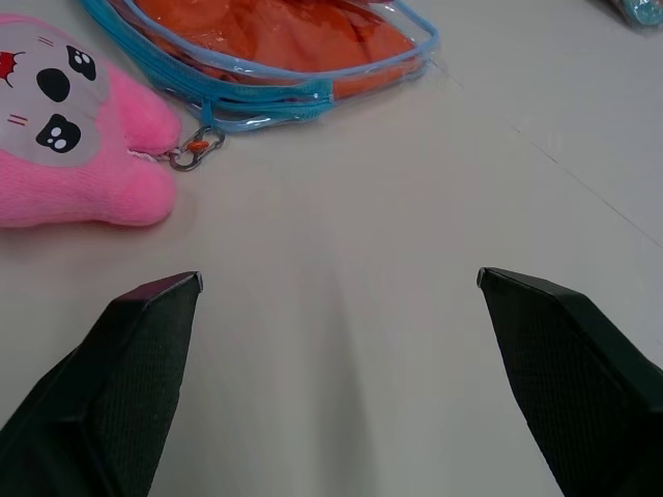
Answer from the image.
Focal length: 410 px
Which one is farther, camera-wise: point x=307, y=380 or point x=49, y=149?
point x=307, y=380

What distance is point x=255, y=17 from the camera at (millimeters)? No need to be exact.
That's 227 mm.

Estimate the camera's range to point x=546, y=319. In millimeters, please. No need to be exact.
75 mm, roughly.

Measure how far point x=255, y=17 and point x=307, y=380 are from each other. In millimeters, please. No need to be exact.
My estimate is 196 mm.

If I'm looking through this camera, how far away is point x=200, y=141 (millimeters)? No need to be exact.
Estimated at 192 mm.

